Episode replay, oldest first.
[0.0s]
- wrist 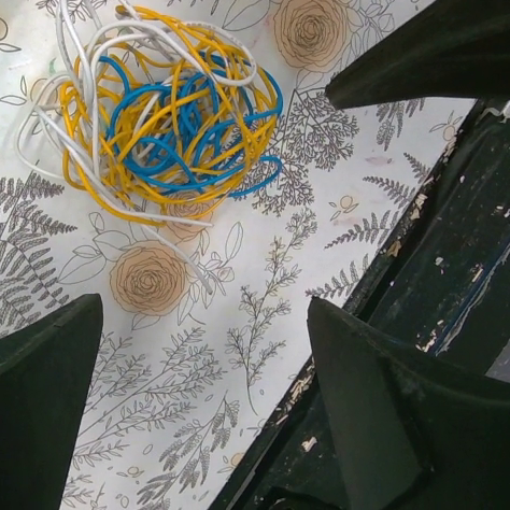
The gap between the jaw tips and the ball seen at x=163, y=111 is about 7.8 cm.
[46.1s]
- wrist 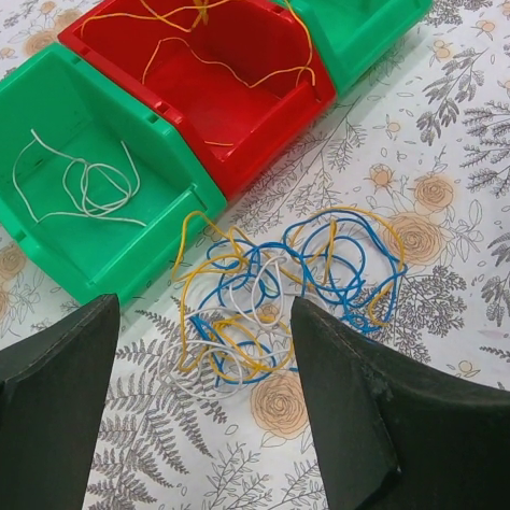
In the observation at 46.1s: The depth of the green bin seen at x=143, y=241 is 28.1 cm.
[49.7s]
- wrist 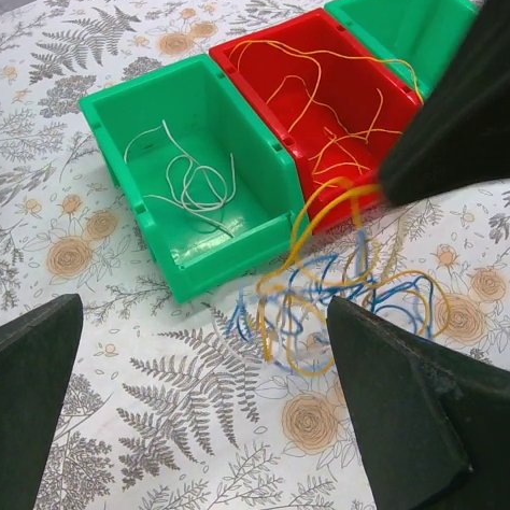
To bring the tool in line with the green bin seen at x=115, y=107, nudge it left.
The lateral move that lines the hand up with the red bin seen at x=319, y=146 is 10.7 cm right.
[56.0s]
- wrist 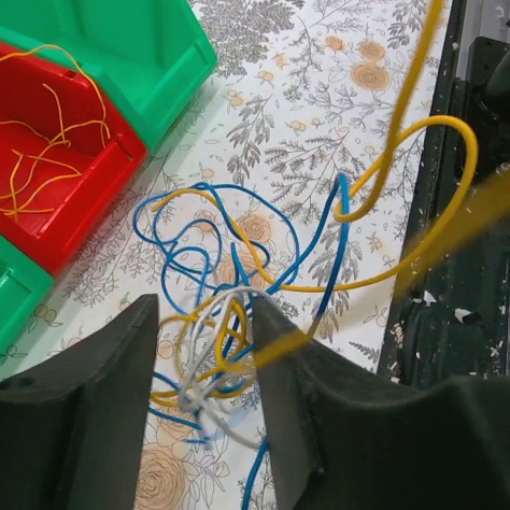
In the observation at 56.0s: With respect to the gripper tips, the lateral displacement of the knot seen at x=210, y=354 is 0.2 cm right.
